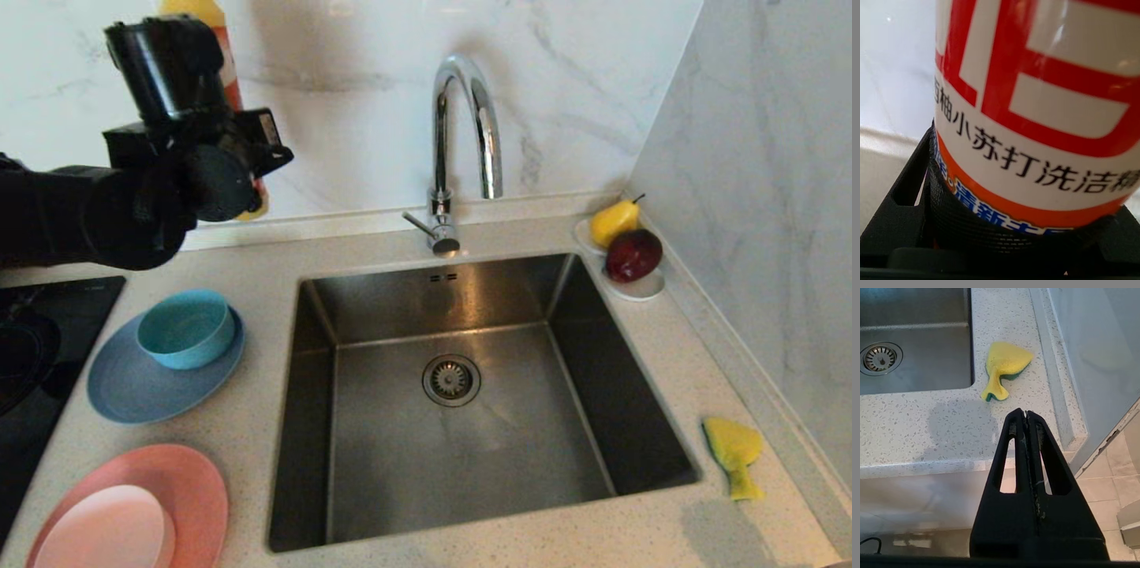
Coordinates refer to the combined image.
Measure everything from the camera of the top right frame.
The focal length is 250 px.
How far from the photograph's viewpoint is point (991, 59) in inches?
1.86

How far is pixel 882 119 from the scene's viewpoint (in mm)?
348

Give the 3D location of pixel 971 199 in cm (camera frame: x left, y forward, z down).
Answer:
(0.8, 6.6, 1.6)

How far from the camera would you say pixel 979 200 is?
65 millimetres

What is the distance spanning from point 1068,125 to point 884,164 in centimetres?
40.7

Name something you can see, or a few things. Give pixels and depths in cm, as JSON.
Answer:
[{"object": "red-labelled detergent bottle", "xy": [1056, 97], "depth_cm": 4.7}]

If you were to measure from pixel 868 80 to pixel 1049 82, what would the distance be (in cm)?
30.2

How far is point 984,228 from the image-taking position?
0.07 meters

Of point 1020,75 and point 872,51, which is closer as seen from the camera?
point 1020,75

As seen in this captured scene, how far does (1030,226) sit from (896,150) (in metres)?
0.36

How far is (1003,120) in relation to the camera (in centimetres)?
5.1

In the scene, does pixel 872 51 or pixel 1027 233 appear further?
pixel 872 51

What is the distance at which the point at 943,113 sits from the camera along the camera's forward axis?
0.06m

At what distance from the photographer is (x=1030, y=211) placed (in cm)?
6.3

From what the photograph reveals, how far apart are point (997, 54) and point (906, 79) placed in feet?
0.86

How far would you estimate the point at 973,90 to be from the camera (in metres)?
0.05

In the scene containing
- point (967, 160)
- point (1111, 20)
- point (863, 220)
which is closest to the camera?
point (1111, 20)

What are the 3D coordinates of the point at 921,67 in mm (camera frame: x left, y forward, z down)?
(83, 261, -77)
